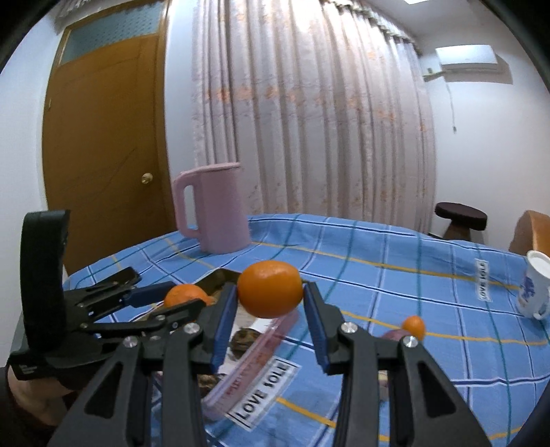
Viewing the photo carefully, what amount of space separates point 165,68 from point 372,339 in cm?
142.4

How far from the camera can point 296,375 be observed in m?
0.190

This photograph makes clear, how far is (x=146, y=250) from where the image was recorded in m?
0.489

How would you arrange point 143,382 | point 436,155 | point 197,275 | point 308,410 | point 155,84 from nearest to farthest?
1. point 143,382
2. point 308,410
3. point 197,275
4. point 155,84
5. point 436,155

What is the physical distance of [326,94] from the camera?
3.761ft

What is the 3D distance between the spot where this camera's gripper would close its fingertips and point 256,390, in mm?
134

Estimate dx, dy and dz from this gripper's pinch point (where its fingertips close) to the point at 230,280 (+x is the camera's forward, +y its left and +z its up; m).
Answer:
(0.218, 0.066, -0.040)

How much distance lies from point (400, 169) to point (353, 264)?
5.751 ft

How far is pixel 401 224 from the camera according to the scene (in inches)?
71.68

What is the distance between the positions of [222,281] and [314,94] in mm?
1304

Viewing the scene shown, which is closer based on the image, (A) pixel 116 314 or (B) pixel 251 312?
(B) pixel 251 312

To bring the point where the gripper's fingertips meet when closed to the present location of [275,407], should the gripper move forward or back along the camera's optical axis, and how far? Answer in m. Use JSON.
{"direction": "forward", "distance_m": 0.024}

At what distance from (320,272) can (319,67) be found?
4.629 ft

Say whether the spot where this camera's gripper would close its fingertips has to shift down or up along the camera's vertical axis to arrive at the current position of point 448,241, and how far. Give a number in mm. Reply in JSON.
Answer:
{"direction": "up", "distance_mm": 24}

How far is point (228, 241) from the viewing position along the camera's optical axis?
51.2 cm

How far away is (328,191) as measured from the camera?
137.3 centimetres

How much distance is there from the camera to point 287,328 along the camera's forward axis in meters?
0.250

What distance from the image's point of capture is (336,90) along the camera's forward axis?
116.5 centimetres

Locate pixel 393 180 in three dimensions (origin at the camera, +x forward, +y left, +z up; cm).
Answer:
(159.5, -111.4, 49.6)

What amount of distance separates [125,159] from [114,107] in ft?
1.030

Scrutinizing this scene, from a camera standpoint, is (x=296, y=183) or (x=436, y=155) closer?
(x=296, y=183)

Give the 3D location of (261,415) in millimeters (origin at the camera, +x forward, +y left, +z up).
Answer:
(146, 7, -171)

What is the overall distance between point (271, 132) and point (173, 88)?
0.632 m

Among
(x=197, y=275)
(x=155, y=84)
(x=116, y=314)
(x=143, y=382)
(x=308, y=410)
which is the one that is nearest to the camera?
(x=143, y=382)

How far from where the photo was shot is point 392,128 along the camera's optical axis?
56.32 inches

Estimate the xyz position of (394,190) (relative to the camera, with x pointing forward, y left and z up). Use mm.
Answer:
(1633, -1137, 410)

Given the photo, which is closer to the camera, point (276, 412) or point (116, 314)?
point (276, 412)
